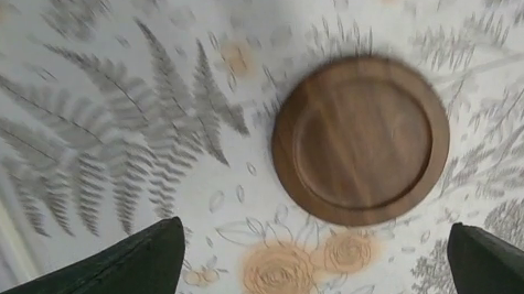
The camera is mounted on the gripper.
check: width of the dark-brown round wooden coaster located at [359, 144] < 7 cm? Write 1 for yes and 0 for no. 0
